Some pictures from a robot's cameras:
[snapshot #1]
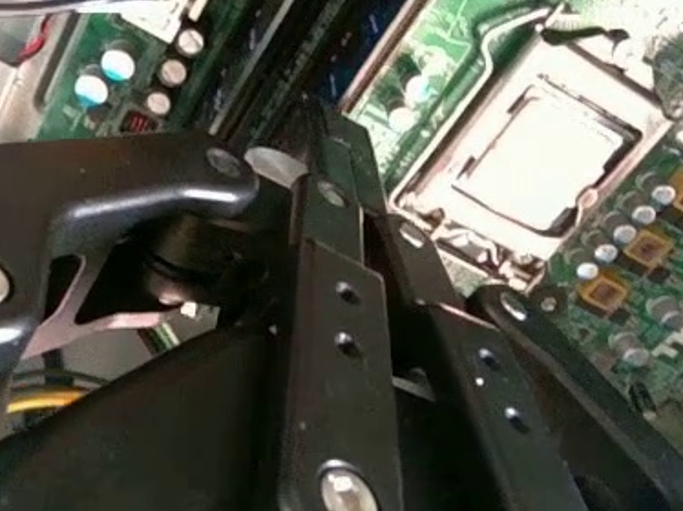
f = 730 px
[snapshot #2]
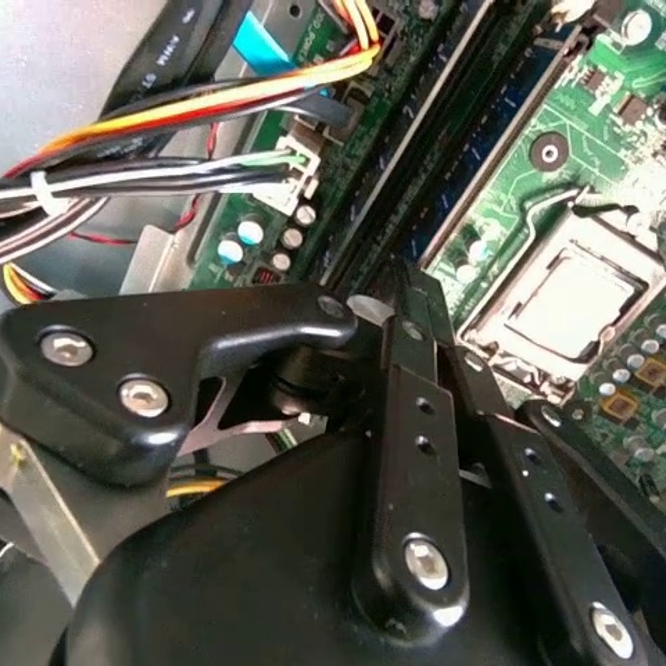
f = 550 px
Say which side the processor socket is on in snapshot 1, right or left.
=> right
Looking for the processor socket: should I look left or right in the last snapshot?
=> right
